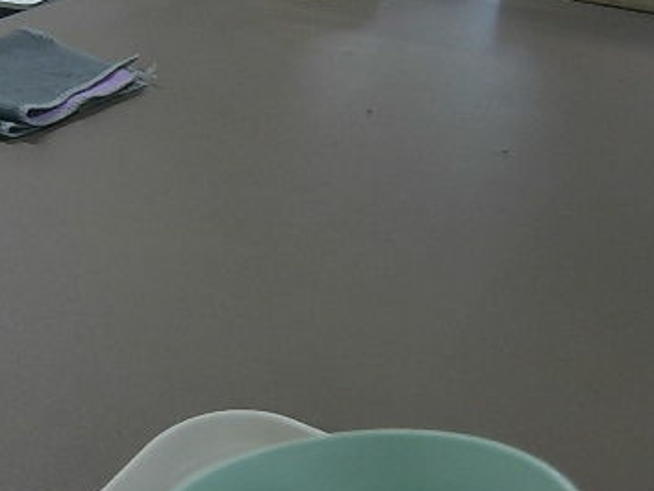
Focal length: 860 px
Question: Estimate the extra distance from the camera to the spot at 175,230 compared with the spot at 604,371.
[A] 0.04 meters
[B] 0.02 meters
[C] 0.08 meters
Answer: C

